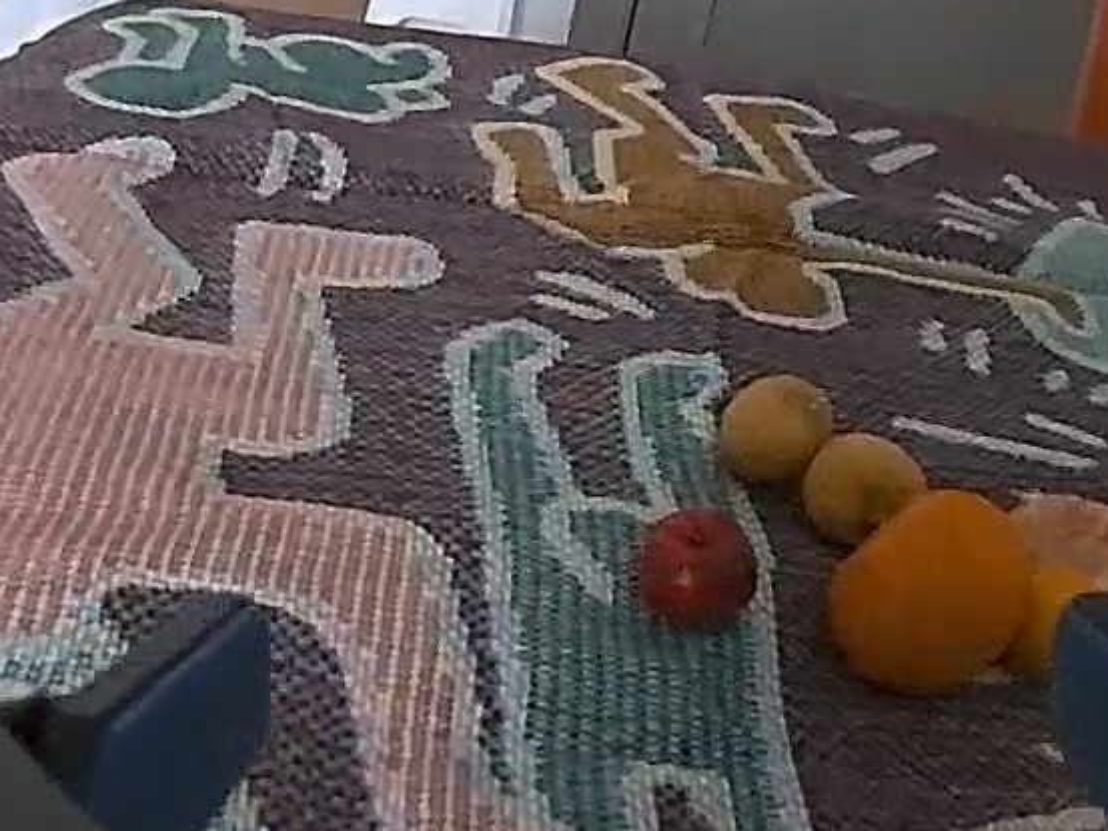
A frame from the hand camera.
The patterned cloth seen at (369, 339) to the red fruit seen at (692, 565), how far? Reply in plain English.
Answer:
Somewhere around 11.9 centimetres.
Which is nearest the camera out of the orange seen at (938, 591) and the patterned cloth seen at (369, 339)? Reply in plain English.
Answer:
The orange, by the look of it.
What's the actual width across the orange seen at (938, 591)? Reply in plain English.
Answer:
Looks like 4.4 centimetres.
